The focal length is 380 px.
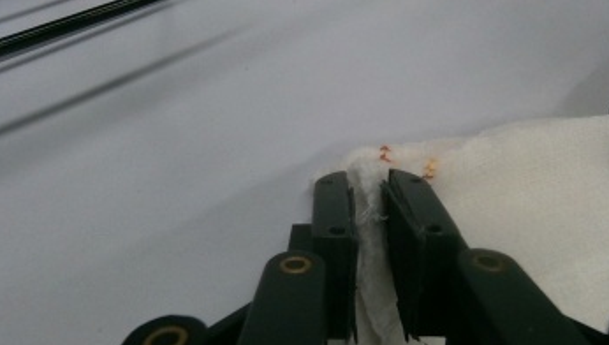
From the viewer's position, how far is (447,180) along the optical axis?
0.106 metres

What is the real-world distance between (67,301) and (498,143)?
12.6 cm

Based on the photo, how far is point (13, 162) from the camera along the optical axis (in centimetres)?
11.1

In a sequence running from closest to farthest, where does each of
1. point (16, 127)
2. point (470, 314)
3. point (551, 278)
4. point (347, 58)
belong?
point (470, 314)
point (551, 278)
point (16, 127)
point (347, 58)

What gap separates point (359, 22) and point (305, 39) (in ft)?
0.083

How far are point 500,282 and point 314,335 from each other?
32mm

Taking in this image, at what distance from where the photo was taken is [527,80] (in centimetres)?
15.3

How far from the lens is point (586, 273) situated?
0.315ft

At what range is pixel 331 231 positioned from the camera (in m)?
0.077

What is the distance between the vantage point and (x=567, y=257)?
97 mm

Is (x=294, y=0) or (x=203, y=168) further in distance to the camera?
(x=294, y=0)

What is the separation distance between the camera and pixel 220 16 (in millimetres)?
144

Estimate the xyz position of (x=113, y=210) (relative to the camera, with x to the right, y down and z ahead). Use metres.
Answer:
(-0.053, 0.011, 0.109)

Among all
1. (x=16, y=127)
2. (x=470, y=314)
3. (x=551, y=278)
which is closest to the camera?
(x=470, y=314)

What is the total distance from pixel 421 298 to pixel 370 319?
1.8 centimetres

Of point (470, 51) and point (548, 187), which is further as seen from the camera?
point (470, 51)

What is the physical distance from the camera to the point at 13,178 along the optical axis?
4.30 inches

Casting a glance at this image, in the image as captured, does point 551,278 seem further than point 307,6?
No

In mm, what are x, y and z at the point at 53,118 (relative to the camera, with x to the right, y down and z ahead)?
(-74, -16, 118)

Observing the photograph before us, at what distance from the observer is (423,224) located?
0.073m

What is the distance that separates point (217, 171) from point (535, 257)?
9.3 cm

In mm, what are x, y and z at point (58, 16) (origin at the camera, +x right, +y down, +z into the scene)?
(-82, -52, 134)

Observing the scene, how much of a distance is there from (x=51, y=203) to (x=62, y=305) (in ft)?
0.092
